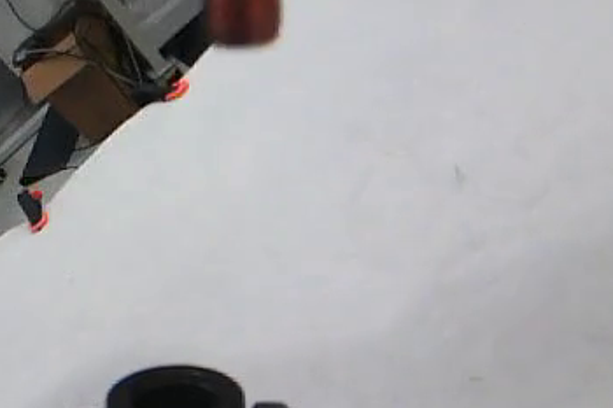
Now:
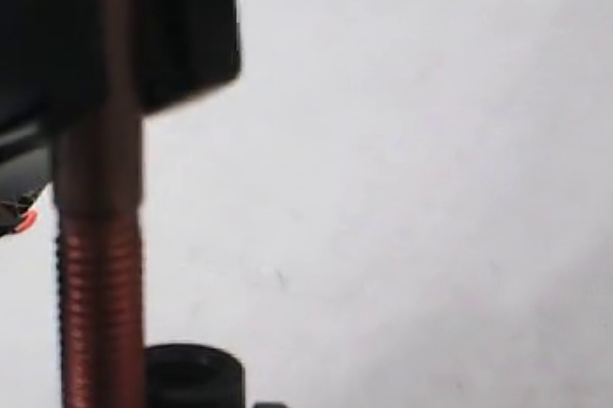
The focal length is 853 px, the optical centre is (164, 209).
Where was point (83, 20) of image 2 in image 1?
moved
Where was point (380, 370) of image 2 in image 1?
[560, 279]
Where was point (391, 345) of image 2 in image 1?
[576, 257]
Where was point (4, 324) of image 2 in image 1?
[148, 189]
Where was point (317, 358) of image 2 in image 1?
[488, 259]
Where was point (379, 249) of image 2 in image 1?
[572, 158]
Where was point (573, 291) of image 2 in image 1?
out of view
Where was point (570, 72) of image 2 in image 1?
out of view
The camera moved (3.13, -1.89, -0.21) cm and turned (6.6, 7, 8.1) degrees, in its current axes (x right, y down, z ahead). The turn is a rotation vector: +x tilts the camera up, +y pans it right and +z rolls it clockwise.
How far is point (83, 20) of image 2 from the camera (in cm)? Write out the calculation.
In image 1: it moved, so can't triangulate
Estimated depth: about 8.0 cm
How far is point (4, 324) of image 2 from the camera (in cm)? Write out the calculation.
In image 1: (148, 189)
Lens distortion: small
Corrected for the turn = (148, 189) rotated by (-6.6, -7, -8.1) degrees = (47, 298)
Parallax in x = 47 - 4 = 43 px
Pixels from centre = 47 - 164 = -117 px
Depth = (focal length * move right - pixels from centre * move ahead) / parallax = (853 * 3.13 - (-117) * (-0.21)) / 43 = (2669.89 - 24.57) / 43 = 2645.32 / 43 = 61.5 cm
